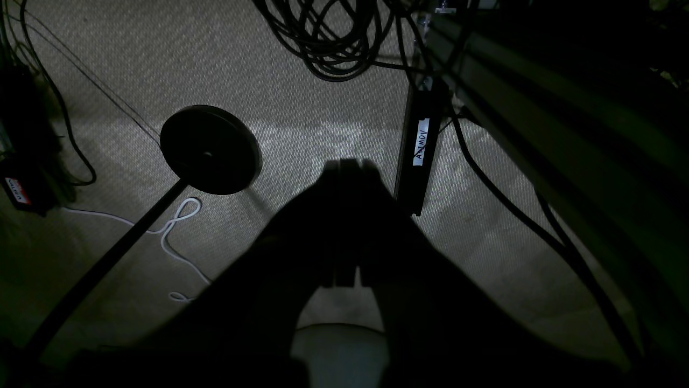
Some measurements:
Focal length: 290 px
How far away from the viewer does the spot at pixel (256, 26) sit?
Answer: about 0.245m
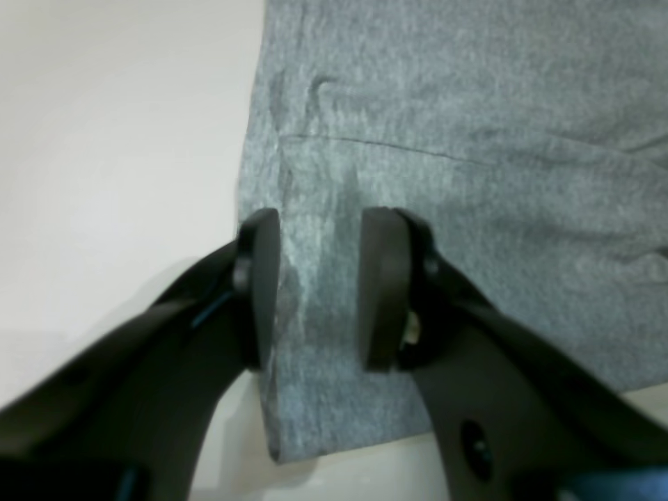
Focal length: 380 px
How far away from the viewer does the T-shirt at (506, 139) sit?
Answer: about 0.208m
